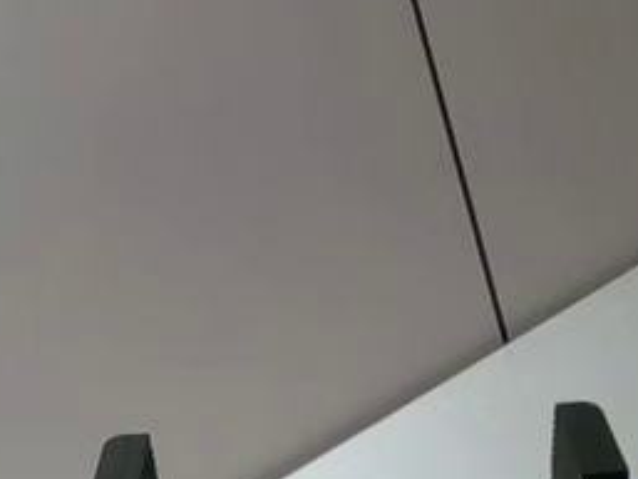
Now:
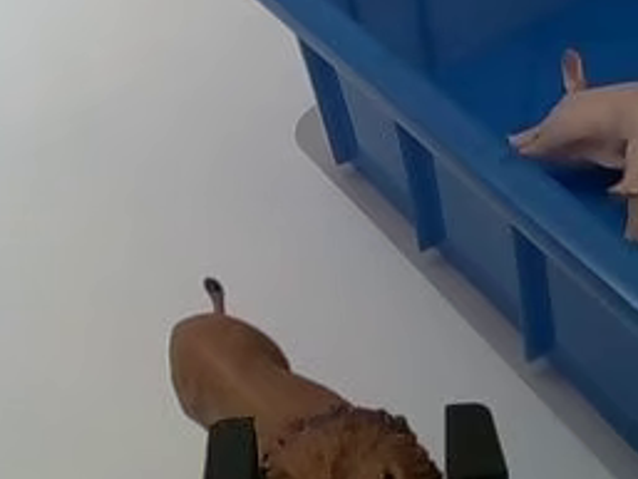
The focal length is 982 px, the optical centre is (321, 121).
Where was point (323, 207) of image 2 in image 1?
out of view
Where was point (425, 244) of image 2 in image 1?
out of view
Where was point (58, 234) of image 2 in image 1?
out of view
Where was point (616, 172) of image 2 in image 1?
out of view
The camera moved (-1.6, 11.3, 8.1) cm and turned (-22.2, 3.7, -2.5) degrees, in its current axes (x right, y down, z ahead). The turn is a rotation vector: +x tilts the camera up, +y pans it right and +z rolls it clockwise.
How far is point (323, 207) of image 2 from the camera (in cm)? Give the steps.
In image 1: out of view, so can't triangulate
Estimated depth ≈ 29.3 cm
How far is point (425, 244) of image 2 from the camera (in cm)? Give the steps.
In image 1: out of view, so can't triangulate
Estimated depth ≈ 26.4 cm
